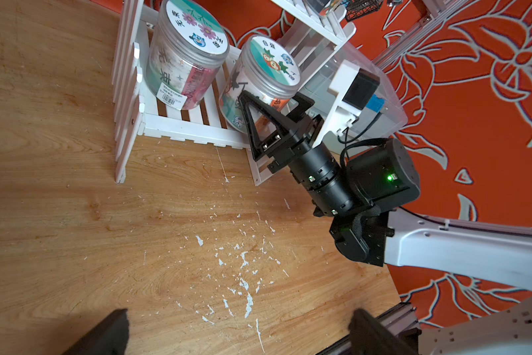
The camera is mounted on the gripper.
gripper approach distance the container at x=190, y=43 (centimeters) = 22
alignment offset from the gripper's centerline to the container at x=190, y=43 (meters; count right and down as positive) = [-0.05, -0.11]
